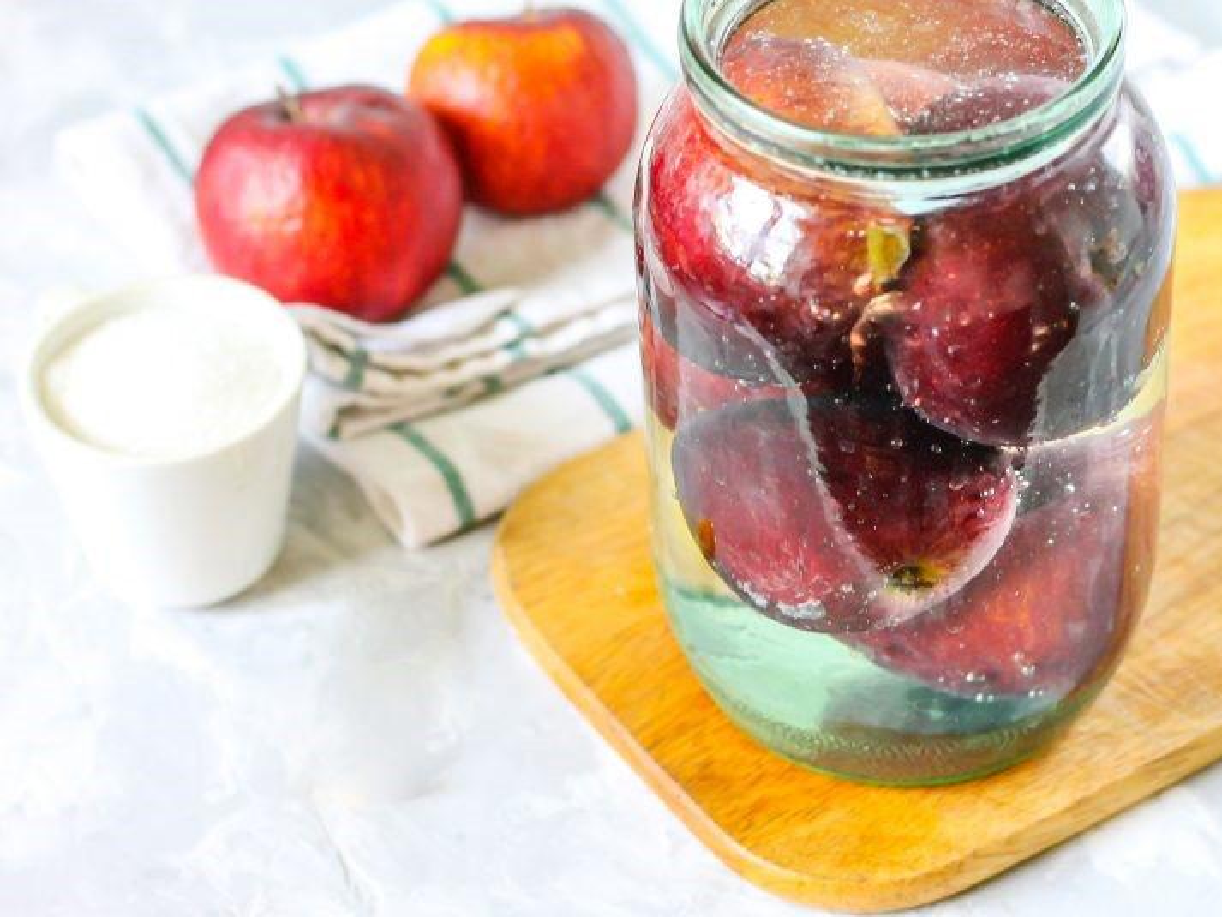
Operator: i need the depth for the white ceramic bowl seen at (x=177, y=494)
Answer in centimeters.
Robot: 80.3 cm
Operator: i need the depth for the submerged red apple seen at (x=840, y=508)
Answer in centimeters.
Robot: 70.8 cm
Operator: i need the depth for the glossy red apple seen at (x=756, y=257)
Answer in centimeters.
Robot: 69.0 cm
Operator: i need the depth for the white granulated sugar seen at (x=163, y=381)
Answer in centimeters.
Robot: 81.1 cm
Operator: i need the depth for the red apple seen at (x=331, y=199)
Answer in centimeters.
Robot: 88.0 cm
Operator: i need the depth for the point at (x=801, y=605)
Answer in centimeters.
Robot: 72.4 cm
